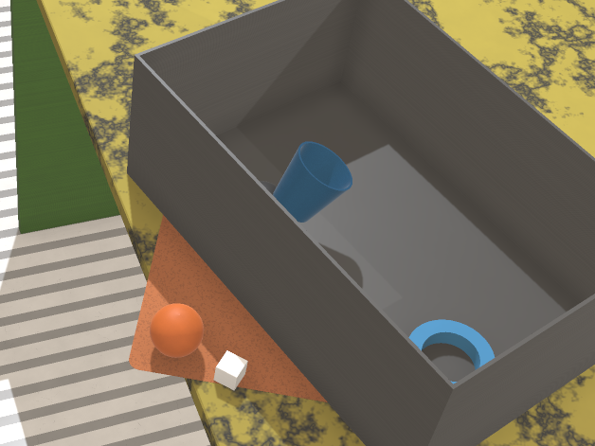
(1) Roughly how far is the ball at <176, 330> from the cup at <308, 188> in the actual scene? No need to be exact.
Solution: approx. 26 cm
(2) What's the camera depth reading for the cup at <308, 188>? No need to be exact.
Solution: approx. 153 cm
(3) How far from point <95, 392> is point <279, 240>? No need to be exact.
Solution: approx. 105 cm
(4) Range to point <413, 168>? No need to be exact.
Solution: approx. 175 cm
(5) So how far away from us is the ball at <176, 330> in this picture? No need to be exact.
Solution: approx. 142 cm
